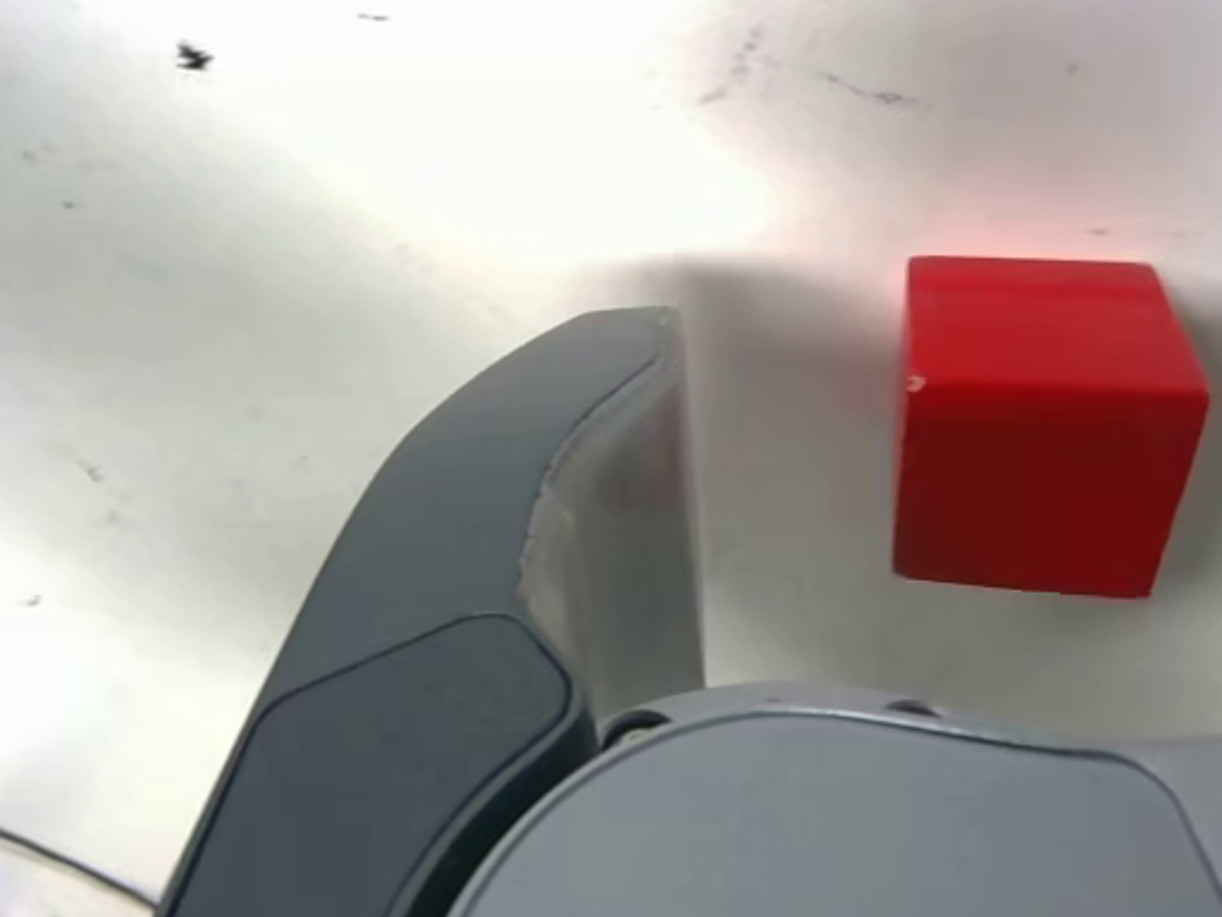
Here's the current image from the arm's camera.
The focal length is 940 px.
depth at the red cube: 127 millimetres
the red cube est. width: 39 millimetres
